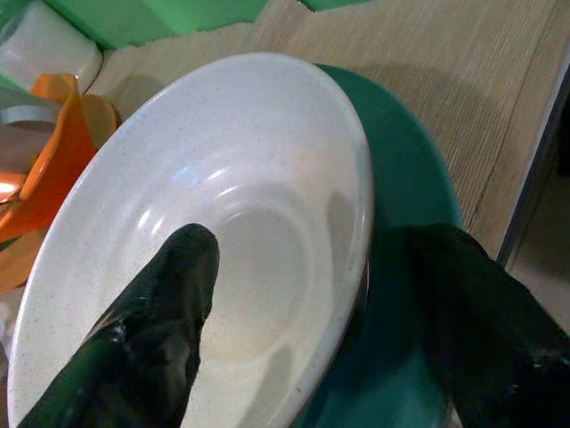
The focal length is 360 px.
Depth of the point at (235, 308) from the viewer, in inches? Approximately 5.8 in.
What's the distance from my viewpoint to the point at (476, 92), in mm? Approximately 142 mm.
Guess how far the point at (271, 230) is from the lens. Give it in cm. Approximately 15.3 cm.
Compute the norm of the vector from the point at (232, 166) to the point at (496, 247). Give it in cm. Approximately 11.3 cm.
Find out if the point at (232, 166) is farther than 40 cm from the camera No.
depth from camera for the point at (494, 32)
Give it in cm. Approximately 14.8 cm.
